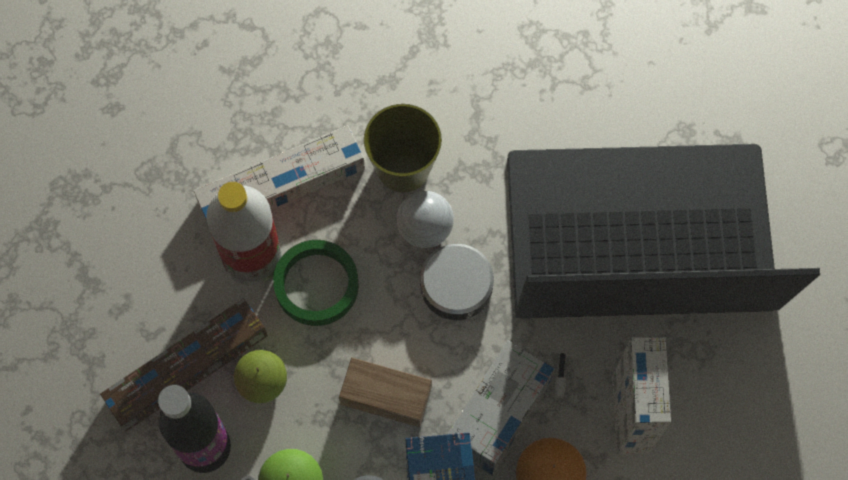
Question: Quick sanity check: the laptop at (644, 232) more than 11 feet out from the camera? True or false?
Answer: false

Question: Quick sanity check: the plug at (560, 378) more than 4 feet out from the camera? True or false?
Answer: true

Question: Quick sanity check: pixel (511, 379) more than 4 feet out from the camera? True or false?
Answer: true

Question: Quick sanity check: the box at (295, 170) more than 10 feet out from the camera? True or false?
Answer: false

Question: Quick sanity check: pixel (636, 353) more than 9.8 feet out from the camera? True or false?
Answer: false

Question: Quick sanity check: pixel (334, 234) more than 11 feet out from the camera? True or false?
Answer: false

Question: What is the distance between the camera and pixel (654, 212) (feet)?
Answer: 6.0

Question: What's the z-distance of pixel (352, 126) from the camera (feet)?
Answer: 6.1

